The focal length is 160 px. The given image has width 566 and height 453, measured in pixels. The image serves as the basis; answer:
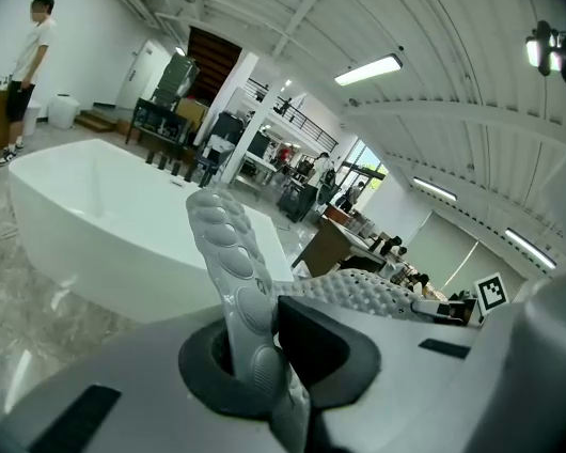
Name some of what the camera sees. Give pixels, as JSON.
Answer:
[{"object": "person", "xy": [28, 67]}]

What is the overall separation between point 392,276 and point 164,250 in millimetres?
5298

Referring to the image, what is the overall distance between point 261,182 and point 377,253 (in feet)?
9.315

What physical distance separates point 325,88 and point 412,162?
9.153 feet

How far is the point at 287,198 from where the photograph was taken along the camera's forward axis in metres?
3.839

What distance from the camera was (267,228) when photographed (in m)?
1.103

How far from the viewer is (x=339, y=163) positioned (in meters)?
5.942

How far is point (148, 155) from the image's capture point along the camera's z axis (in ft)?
2.627

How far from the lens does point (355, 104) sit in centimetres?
215.8

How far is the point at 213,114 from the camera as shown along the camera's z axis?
2.735 meters

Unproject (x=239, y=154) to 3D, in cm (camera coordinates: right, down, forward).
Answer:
(-85.1, -143.3, 294.9)

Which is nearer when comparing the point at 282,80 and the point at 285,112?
the point at 282,80

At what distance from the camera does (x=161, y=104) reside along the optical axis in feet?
6.640

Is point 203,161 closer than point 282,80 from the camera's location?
Yes

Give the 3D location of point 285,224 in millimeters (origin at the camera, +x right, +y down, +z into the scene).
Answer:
(54, -30, 3169)

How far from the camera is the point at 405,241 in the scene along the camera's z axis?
15.070 feet

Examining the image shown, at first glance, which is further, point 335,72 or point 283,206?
point 283,206

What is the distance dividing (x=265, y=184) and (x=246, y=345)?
3656 mm
